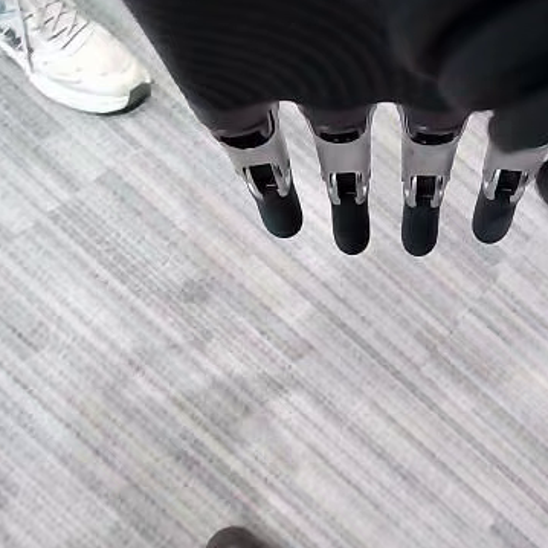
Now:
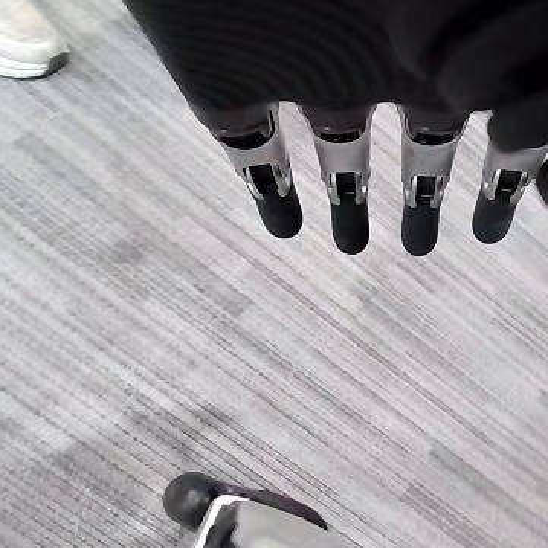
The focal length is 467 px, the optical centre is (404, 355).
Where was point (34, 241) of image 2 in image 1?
[107, 279]
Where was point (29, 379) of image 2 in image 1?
[92, 418]
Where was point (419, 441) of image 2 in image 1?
[479, 514]
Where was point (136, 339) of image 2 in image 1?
[195, 382]
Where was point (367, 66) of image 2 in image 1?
on the gripper
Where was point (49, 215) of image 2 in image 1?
[124, 253]
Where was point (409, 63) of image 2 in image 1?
on the gripper
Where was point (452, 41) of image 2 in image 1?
on the gripper
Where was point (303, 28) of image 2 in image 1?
on the gripper
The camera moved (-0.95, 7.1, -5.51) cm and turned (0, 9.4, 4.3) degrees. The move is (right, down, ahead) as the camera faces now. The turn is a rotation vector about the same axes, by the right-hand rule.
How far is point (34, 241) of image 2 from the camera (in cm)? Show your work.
Same point in image 1: (107, 279)
Lens distortion: small
With the camera's turn undone = (107, 279) rotated by (0, -9.4, -4.3) degrees = (-20, 297)
Shift in y = 297 - 241 = 56 px
Pixels from centre = 297 - 355 = -58 px
Depth = (focal length * move down - pixels from centre * move ahead) / shift = (467 * 7.1 - (-58) * (-5.51)) / 56 = (3315.7 - 319.58) / 56 = 2996.12 / 56 = 53.5 cm
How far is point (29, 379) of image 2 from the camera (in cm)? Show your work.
Same point in image 1: (92, 418)
Lens distortion: small
With the camera's turn undone = (92, 418) rotated by (0, -9.4, -4.3) degrees = (-27, 456)
Shift in y = 456 - 379 = 77 px
Pixels from centre = 456 - 355 = 101 px
Depth = (focal length * move down - pixels from centre * move ahead) / shift = (467 * 7.1 - 101 * (-5.51)) / 77 = (3315.7 - (-556.51)) / 77 = 3872.21 / 77 = 50.3 cm
